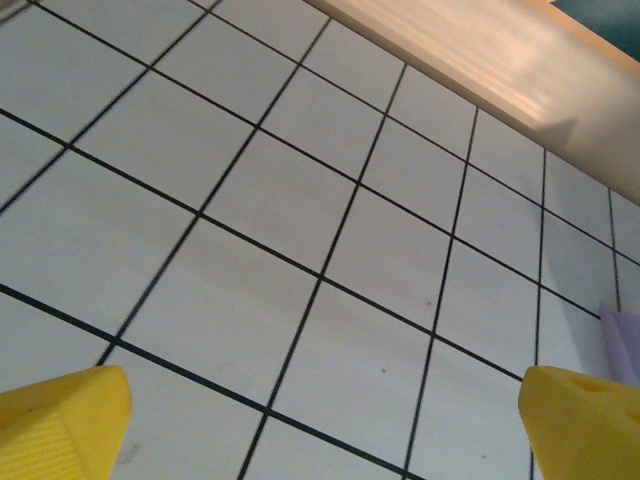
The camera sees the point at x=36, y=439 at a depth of 2.6 inches.
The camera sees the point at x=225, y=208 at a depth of 11.5 inches.
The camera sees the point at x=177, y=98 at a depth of 12.6 inches.
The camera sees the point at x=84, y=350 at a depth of 8.7 inches.
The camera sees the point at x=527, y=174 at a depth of 17.4 inches.
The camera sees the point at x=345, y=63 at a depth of 16.4 inches.
